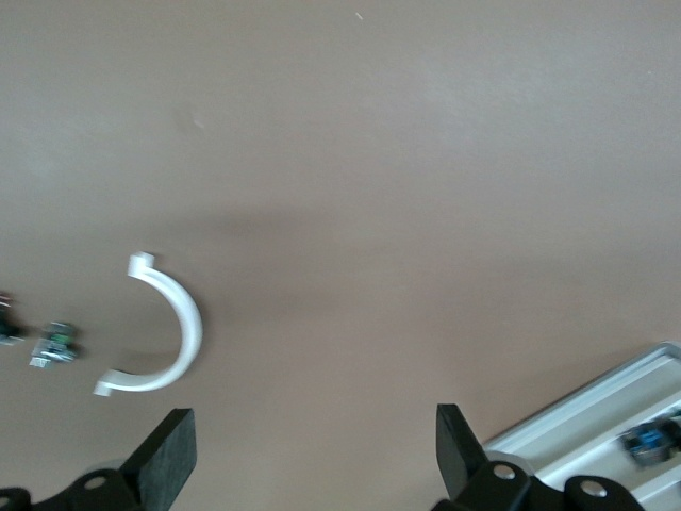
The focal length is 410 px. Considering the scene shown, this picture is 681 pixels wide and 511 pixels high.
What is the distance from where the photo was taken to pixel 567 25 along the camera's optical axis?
1.436ft

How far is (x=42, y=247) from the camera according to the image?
491 mm

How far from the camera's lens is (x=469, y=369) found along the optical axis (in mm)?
538

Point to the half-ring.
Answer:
(192, 331)

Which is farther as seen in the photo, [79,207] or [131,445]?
[131,445]

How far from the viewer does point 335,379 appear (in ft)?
1.773

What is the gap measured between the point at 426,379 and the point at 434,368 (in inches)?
0.73

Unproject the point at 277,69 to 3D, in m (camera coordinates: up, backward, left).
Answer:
(0.207, -0.446, 0.072)

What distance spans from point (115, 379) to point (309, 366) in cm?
24.9

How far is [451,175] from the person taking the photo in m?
0.476

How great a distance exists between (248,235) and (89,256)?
7.68 inches

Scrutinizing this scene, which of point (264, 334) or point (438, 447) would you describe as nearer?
point (438, 447)

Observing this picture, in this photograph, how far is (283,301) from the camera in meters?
0.513

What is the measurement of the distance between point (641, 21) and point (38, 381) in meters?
0.834

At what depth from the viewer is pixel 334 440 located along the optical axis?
22.19 inches

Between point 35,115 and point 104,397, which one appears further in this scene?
point 104,397

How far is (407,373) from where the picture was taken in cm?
53.9

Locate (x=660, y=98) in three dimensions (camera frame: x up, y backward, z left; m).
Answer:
(0.180, -0.457, -0.353)
